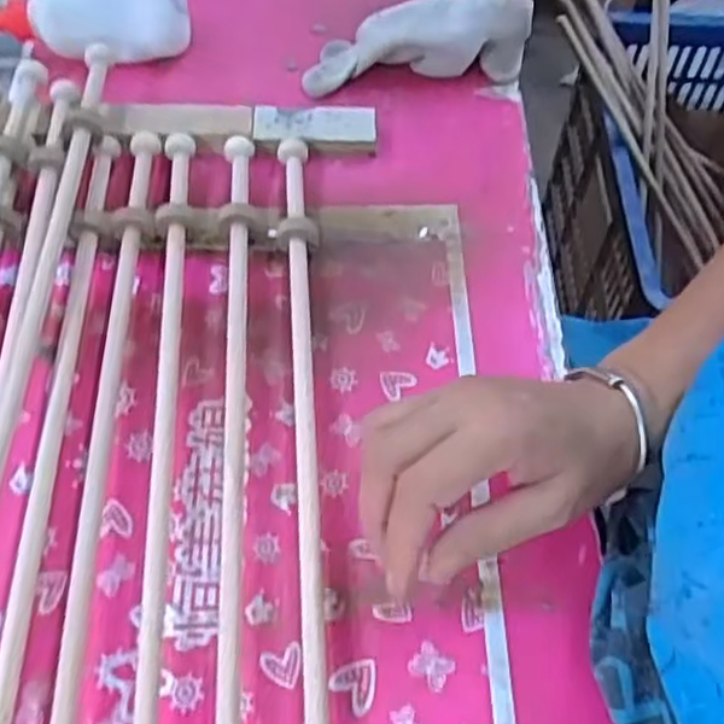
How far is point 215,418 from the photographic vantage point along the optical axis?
46.2 centimetres

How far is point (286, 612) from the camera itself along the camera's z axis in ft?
1.355

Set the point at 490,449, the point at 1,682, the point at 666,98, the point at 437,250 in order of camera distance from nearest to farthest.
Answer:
the point at 490,449 → the point at 1,682 → the point at 437,250 → the point at 666,98

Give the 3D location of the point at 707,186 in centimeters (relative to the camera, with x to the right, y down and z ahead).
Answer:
(47.5, -24.1, 110.0)

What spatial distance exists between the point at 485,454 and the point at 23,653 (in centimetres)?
23.2

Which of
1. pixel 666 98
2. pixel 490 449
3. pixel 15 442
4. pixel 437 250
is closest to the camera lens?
pixel 490 449

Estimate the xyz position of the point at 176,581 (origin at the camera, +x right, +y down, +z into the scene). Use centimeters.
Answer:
(-8.8, 10.4, 42.0)

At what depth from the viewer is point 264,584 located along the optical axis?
42.0 centimetres

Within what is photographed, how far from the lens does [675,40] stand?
1001 mm

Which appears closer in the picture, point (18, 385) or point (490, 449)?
point (490, 449)

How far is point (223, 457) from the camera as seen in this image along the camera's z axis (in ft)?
1.462

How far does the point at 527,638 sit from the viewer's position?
15.94 inches

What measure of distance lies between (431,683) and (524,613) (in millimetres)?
55

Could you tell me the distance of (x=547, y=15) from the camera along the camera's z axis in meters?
1.472

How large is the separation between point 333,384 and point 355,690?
0.520 ft

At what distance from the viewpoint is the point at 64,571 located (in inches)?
16.70

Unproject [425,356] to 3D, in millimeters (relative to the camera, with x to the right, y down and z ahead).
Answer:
(37, -4, 480)

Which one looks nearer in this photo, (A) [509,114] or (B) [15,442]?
(B) [15,442]

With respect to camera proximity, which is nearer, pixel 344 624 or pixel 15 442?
pixel 344 624

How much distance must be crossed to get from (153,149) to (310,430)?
22.3cm

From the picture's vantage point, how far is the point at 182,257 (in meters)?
0.499

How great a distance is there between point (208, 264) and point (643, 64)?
75.9 centimetres

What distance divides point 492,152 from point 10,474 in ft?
1.145
